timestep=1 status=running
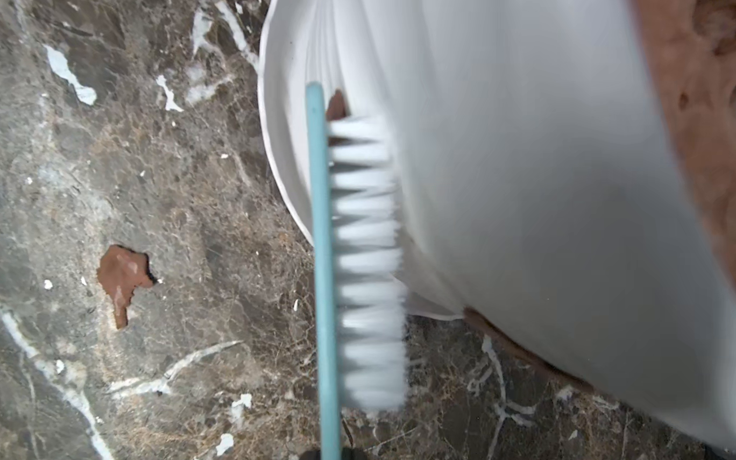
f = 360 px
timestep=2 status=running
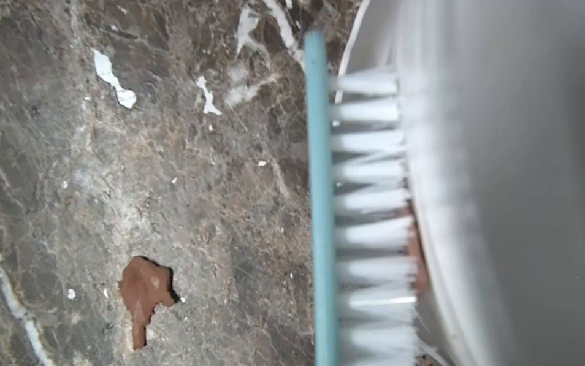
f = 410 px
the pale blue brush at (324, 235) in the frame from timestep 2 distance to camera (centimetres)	8
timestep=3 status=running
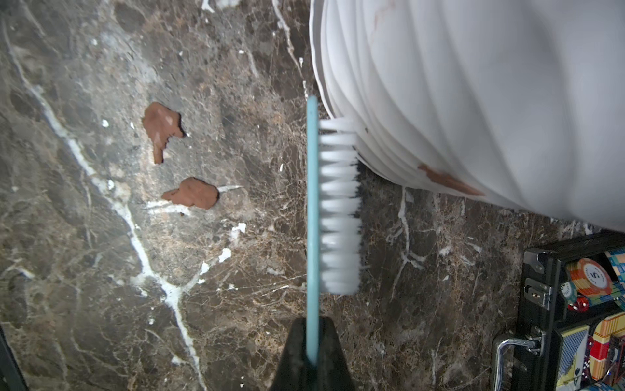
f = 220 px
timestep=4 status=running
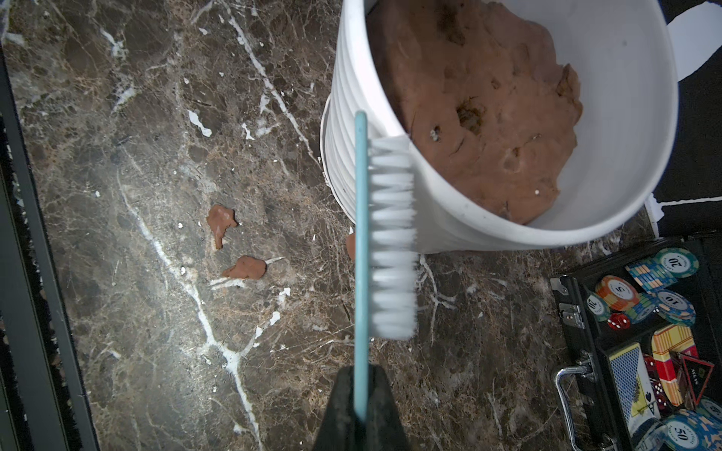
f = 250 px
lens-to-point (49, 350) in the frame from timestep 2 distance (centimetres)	20
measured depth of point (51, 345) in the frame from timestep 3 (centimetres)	17
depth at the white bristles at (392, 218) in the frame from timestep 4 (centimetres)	9
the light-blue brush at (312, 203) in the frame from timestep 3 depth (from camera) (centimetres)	8
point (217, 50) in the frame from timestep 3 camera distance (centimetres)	16
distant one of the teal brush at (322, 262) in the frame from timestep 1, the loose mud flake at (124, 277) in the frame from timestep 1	loose mud flake
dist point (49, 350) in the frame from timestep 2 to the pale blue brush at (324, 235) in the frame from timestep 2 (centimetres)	19
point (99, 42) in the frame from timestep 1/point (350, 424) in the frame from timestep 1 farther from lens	point (350, 424) in the frame from timestep 1
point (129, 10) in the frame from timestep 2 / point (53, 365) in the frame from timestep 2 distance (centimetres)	16
